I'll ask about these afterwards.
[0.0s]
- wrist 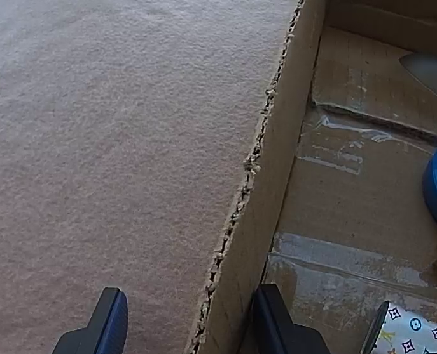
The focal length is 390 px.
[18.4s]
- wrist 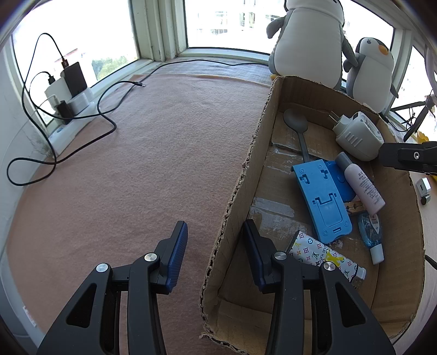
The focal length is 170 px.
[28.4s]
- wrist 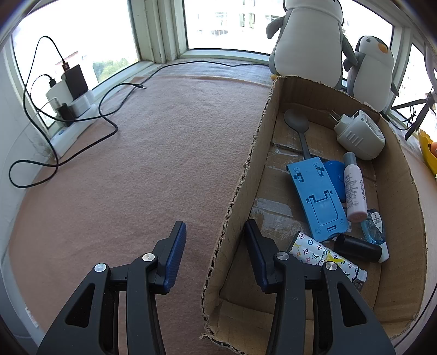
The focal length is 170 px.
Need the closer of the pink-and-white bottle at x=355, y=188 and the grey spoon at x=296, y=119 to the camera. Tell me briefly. The pink-and-white bottle is closest.
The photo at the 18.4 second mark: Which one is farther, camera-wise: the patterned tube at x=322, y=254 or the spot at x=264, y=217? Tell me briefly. That would be the spot at x=264, y=217.
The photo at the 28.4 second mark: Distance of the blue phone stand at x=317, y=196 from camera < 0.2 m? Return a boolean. True
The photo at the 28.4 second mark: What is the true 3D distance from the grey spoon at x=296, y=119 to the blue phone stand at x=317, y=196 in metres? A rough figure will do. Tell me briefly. approx 0.11 m
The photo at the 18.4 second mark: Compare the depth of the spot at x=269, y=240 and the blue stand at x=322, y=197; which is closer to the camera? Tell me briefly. The spot at x=269, y=240 is closer.
